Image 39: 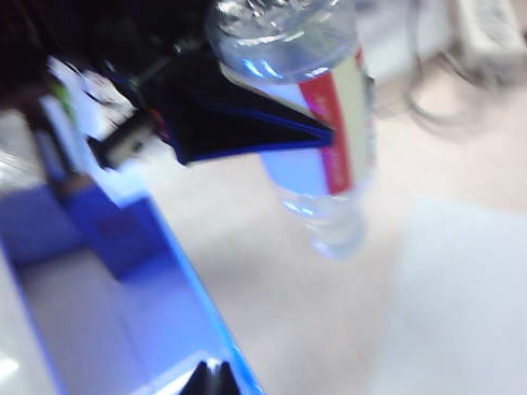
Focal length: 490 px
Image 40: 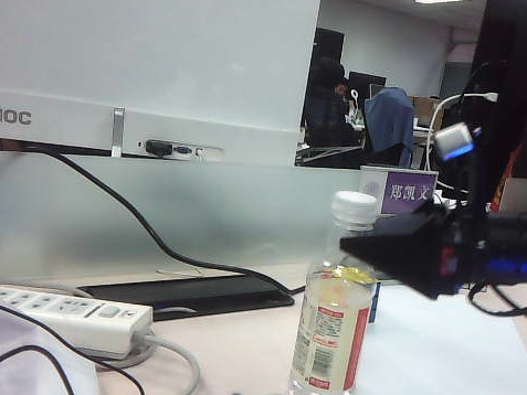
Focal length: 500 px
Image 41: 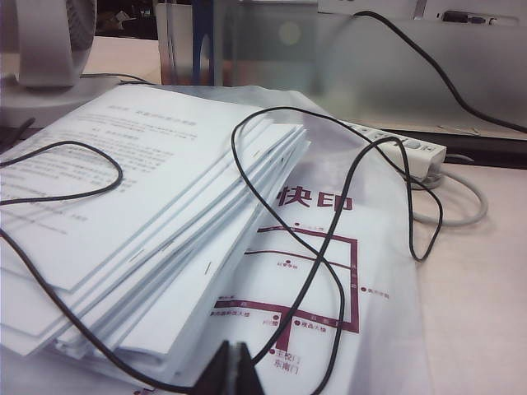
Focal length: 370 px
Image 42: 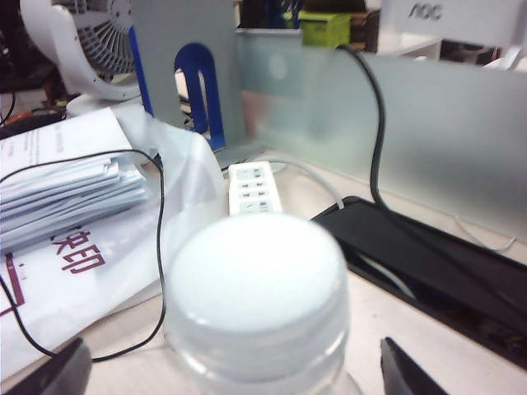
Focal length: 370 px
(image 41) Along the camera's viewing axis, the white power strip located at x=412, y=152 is 448 mm out.
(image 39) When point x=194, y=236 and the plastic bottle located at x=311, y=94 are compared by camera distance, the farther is point x=194, y=236.
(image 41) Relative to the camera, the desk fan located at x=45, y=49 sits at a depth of 464 mm.
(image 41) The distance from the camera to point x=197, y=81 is 566 mm.
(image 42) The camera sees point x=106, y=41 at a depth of 623 mm.
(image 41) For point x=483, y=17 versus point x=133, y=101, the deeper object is point x=483, y=17.
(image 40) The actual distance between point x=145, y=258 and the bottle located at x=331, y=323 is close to 383 mm.
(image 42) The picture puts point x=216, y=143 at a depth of 621 mm.
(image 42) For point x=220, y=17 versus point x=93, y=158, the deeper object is point x=220, y=17.
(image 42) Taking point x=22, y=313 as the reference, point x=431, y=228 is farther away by 97 mm.
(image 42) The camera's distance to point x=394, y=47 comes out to 790 mm.
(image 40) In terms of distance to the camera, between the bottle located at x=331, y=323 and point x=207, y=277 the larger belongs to point x=207, y=277.
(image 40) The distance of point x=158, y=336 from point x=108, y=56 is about 469 mm.
